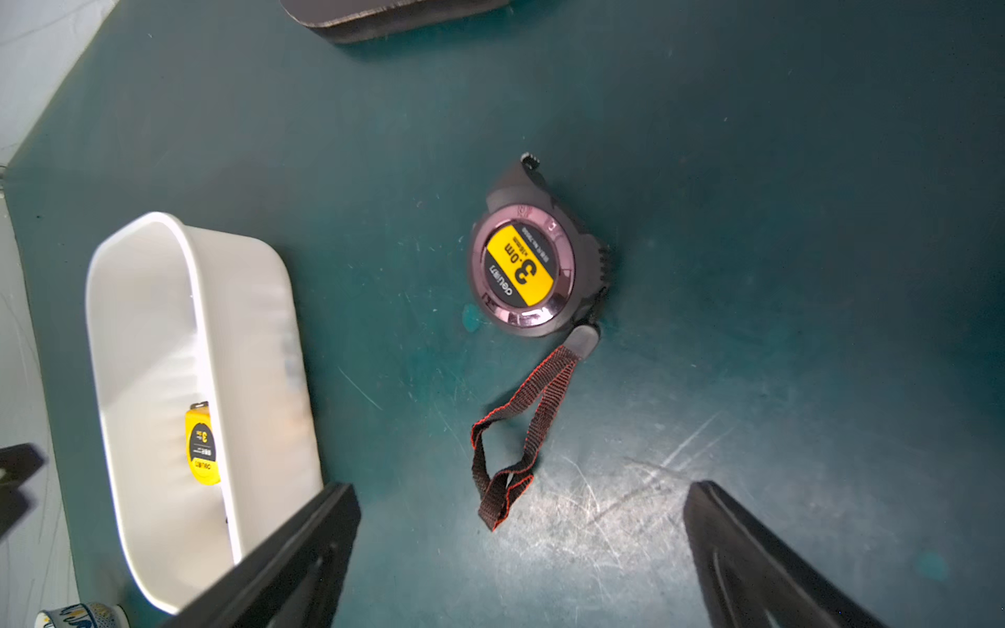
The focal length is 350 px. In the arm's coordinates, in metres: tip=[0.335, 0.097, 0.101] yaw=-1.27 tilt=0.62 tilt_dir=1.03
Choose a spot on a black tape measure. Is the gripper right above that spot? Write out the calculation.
Black tape measure: pixel (539, 265)
Going straight down, the gripper lands at: (592, 410)
Error right in the image ≈ -0.015 m
Error up in the image ≈ 0.066 m
Image right, in the arm's axes = (cos(yaw), sin(yaw)) = (cos(-1.27), sin(-1.27)) = (0.296, -0.955)
Image up, in the arm's axes = (-sin(yaw), cos(yaw)) = (0.955, 0.296)
Move = error right × image right + error up × image up = -0.015 × (0.296, -0.955) + 0.066 × (0.955, 0.296) = (0.059, 0.034) m
Goal = tip + move = (0.335, 0.097) + (0.059, 0.034) = (0.394, 0.131) m
Distance to move = √(0.059² + 0.034²) = 0.068 m
Lined up (within 0.02 m)? 0.068 ≥ 0.02, so no
